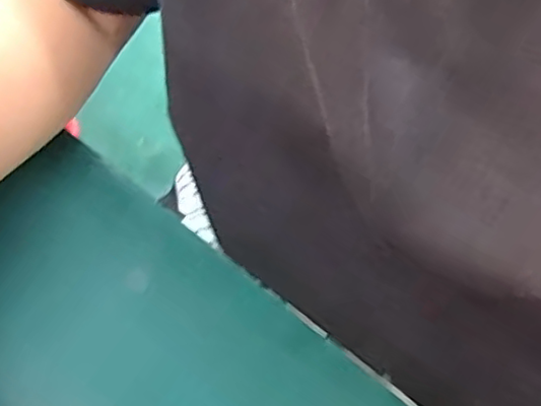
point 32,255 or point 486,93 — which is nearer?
point 486,93

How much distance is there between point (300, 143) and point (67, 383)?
0.522 ft

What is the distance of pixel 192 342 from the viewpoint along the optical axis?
31.3cm

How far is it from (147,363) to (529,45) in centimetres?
20.3

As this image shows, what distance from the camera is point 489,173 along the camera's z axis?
251mm

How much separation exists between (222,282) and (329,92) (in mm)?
108

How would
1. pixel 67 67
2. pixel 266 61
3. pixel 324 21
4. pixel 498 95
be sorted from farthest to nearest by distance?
pixel 67 67
pixel 266 61
pixel 324 21
pixel 498 95

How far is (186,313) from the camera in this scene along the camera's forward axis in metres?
0.319

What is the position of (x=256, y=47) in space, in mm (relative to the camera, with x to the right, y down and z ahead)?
(-8, -70, 304)

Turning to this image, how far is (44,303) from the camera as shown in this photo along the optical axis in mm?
310

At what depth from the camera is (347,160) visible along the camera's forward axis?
0.307 meters

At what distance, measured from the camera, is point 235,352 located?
1.031 ft

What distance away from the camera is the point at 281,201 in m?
0.363

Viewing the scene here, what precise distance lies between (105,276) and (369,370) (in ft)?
0.453

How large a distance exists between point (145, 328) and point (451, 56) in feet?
0.590

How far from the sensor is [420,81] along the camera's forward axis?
0.808 feet

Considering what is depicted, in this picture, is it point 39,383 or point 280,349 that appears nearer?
point 39,383

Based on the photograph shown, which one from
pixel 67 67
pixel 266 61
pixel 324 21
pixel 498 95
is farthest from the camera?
pixel 67 67

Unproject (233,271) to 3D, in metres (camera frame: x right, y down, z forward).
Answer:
(-0.020, 0.036, 0.335)

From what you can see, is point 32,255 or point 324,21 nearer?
point 324,21

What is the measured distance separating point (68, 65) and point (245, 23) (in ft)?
0.361

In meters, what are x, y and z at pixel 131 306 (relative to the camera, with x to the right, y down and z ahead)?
(-0.070, 0.051, 0.314)

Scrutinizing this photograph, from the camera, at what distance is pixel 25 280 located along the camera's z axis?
0.320 m
